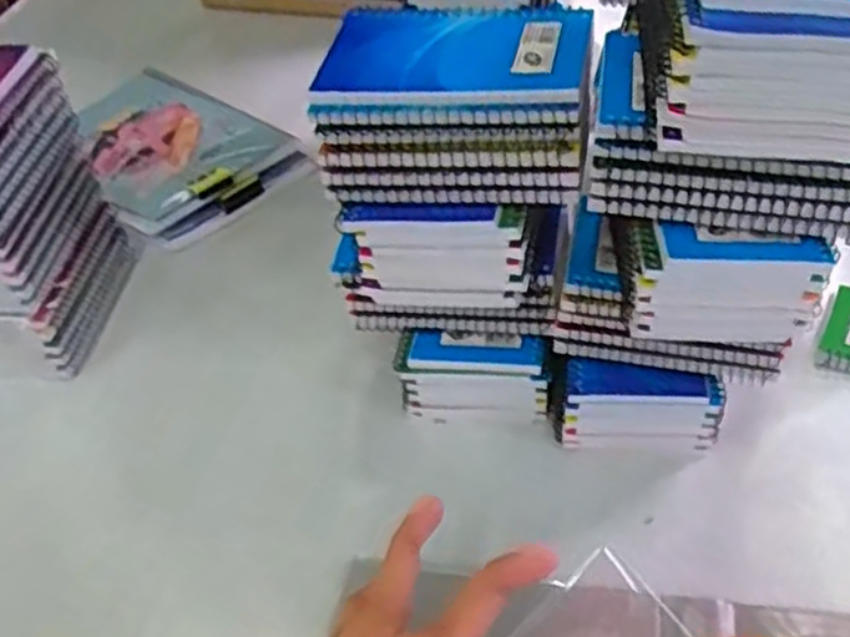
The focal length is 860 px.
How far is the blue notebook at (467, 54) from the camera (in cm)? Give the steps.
Edge pixels: (321, 63), (588, 52)
Physical span ≈ 13.1 cm
Span in the image = √((588 - 321)² + (63 - 52)²) = 267 px
Distance from the camera = focal length · physical span / span in the image = 860 · 13.1 / 267 = 42.2 cm
